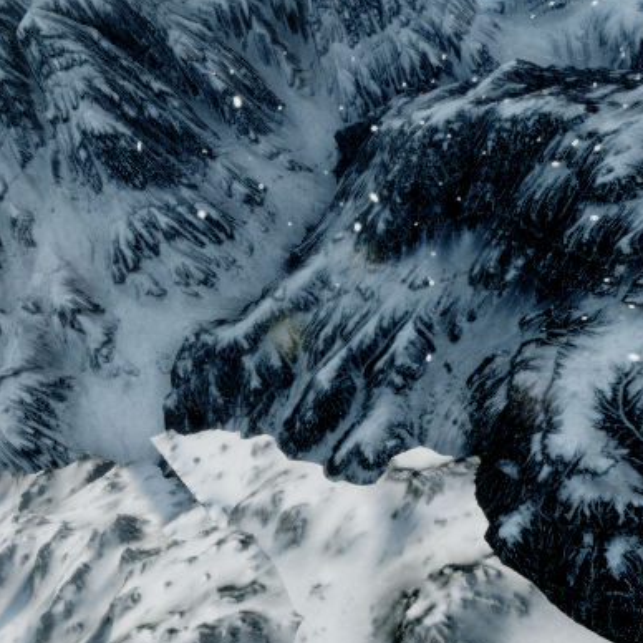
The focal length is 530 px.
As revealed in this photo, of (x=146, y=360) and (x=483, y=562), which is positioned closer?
(x=483, y=562)

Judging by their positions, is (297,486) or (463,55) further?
(463,55)

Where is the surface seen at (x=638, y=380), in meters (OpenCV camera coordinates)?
(3.32, 0.61, 5.10)

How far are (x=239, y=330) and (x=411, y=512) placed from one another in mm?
6744

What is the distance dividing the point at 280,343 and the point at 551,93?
23.4 ft

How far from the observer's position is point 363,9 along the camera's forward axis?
636 inches

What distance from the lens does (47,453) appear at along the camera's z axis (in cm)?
1337

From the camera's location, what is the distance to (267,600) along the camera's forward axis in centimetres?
703

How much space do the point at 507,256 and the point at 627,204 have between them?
2.02 meters

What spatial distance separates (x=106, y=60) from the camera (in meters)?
15.6

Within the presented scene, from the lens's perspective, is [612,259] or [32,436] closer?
[612,259]

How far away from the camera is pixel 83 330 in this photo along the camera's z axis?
573 inches

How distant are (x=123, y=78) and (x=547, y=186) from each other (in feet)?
40.4

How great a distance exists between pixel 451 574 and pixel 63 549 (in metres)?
7.76

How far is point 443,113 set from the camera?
10572mm

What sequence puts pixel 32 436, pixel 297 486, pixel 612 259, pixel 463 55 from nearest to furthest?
1. pixel 612 259
2. pixel 297 486
3. pixel 32 436
4. pixel 463 55

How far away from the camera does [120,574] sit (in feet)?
29.7

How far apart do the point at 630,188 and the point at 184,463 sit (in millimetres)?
9422

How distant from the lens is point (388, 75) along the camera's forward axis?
16.1 metres

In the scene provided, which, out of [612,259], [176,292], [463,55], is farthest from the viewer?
[463,55]

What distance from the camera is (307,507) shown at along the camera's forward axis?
7.96 metres

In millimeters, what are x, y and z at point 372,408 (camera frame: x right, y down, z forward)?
(877, 1461, 8658)

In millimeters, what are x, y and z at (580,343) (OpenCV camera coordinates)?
(3109, 271, 5955)
